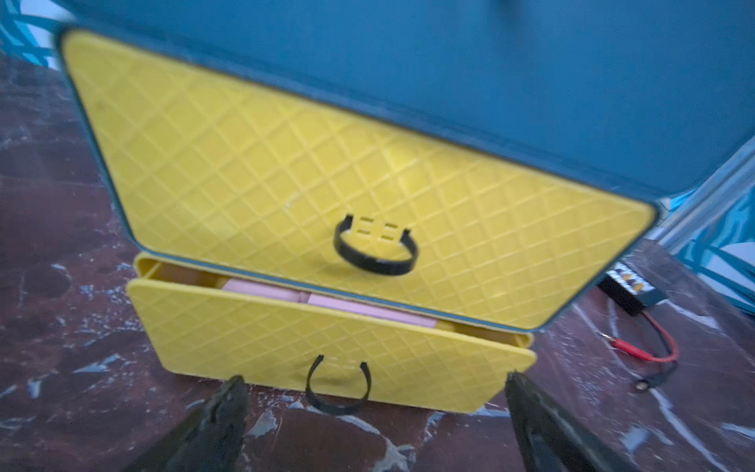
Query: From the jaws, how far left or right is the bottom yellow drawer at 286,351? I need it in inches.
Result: Left: 1.7 inches.
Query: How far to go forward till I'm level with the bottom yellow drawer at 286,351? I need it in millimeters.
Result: 29 millimeters.
